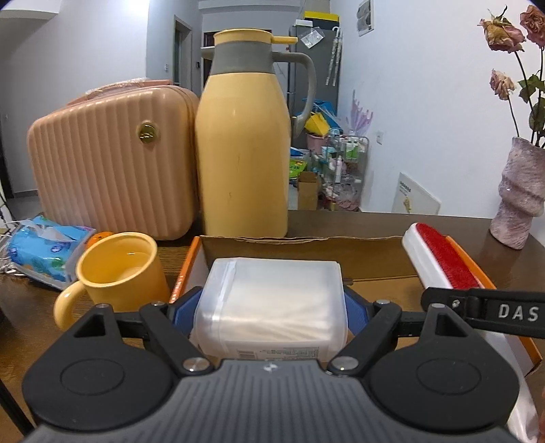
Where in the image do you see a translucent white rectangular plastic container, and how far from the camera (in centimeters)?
(272, 299), 12.7 centimeters

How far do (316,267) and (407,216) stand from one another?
1.408 ft

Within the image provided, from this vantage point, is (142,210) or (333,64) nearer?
(142,210)

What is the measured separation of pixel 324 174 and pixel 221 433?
7.276 feet

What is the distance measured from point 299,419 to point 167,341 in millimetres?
48

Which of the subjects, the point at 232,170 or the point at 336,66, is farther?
the point at 336,66

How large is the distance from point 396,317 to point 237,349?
2.89 inches

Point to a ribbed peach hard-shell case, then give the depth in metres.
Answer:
[112,160], 0.293 metres

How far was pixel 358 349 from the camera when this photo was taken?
0.218ft

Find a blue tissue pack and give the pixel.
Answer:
(44, 249)

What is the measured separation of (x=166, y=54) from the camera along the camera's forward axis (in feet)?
7.45

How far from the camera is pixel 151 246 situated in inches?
9.80

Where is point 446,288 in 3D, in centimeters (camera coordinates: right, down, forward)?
(11.7, 4.1, 13.8)

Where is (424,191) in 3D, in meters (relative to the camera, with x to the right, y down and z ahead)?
(0.747, -0.175, 1.073)

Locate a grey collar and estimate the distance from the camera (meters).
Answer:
[242, 58], 0.268 meters

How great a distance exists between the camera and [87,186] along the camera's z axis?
0.31 metres

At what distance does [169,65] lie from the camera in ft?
7.93

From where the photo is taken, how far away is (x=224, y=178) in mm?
326

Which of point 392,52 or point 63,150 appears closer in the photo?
point 63,150

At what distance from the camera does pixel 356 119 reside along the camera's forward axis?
1988mm

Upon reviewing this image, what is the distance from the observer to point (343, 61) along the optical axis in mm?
2197

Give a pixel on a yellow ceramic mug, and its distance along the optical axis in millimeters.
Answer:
[119,273], 263 millimeters
